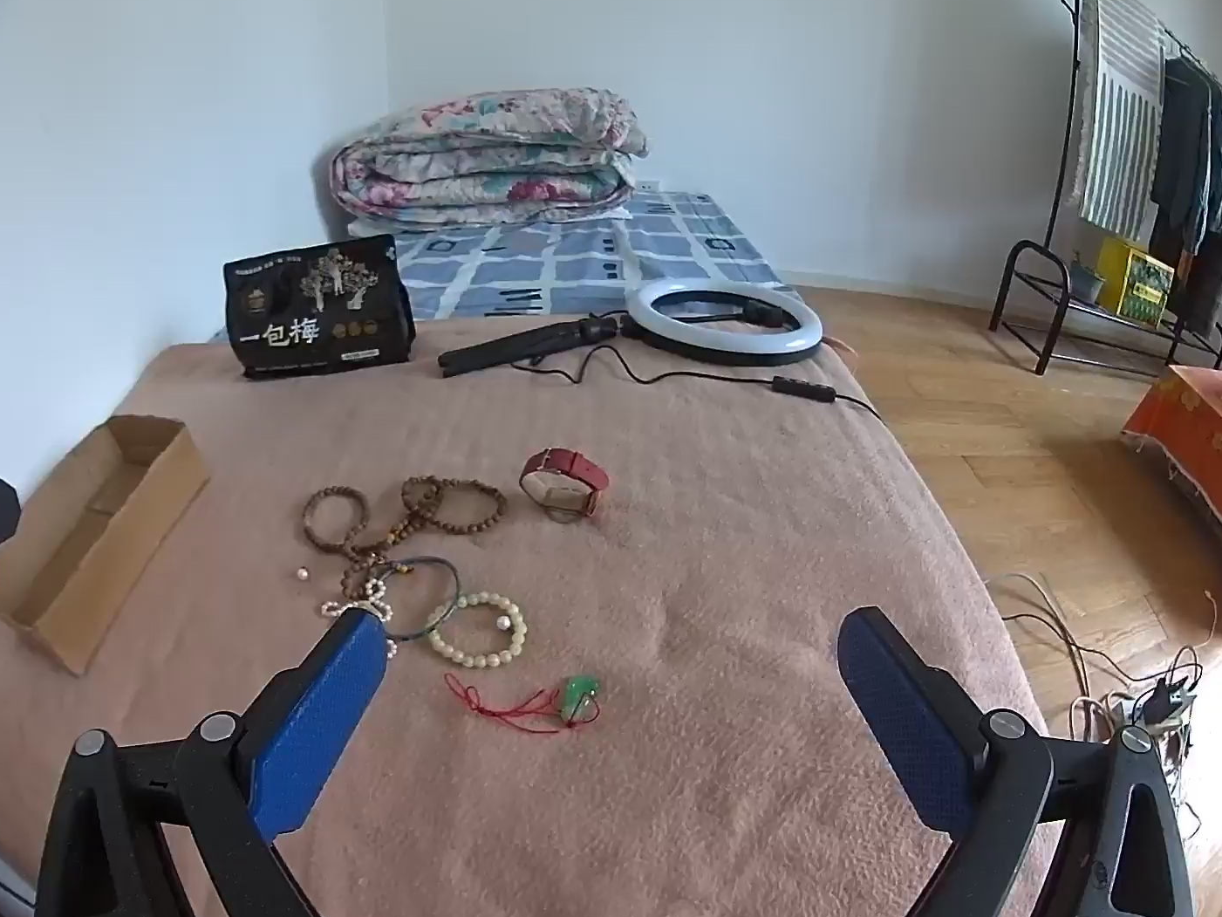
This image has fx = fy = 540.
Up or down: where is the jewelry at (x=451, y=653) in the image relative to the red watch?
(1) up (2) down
2
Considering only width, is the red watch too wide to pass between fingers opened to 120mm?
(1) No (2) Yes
1
